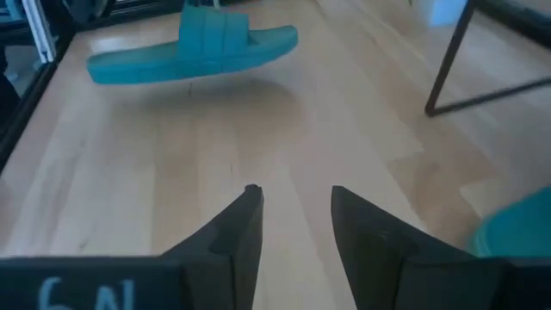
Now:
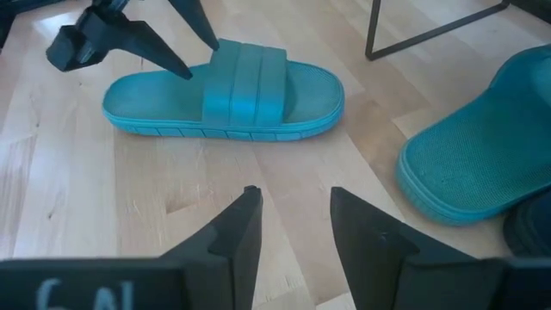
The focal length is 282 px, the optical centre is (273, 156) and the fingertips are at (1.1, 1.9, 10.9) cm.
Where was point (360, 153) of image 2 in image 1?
[421, 221]
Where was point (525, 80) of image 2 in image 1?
out of view
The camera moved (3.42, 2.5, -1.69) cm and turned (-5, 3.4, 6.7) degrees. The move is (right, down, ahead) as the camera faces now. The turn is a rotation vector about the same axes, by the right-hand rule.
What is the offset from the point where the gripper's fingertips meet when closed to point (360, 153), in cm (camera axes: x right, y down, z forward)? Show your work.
Same point in image 1: (421, 221)
Lens distortion: small
With the camera's turn undone = (421, 221) rotated by (5, -3.4, -6.7) degrees = (403, 178)
Parallax in x = 403 - 360 = 43 px
Pixels from centre = 403 - 273 = 130 px
Depth = (focal length · move right - pixels from centre · move ahead) / parallax = (282 · 3.42 - 130 · (-1.69)) / 43 = (964.44 - (-219.7)) / 43 = 1184.14 / 43 = 27.5 cm
Right of the camera = (x - centre x) · depth / focal length = (360 - 273) · 27.5 / 282 = 8.5 cm
Down from the camera = (y - centre y) · depth / focal length = (153 - 156) · 27.5 / 282 = -0.3 cm
Offset = (right, down, depth) - fingertips = (8.5, -0.3, 27.5) - (1.1, 1.9, 10.9) = (7.4, -2.2, 16.6) cm
Is that point where the fingertips would close? no
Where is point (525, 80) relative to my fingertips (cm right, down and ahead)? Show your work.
Same point in image 1: out of view, so can't triangulate
Depth by eye ≈ 24.8 cm
Right of the camera ≈ 22.4 cm
Down from the camera ≈ -6.7 cm
Offset = (right, down, depth) - fingertips = (22.4, -6.7, 24.8) - (1.1, 1.9, 10.9) = (21.3, -8.6, 13.9) cm
Is that point where the fingertips would close? no
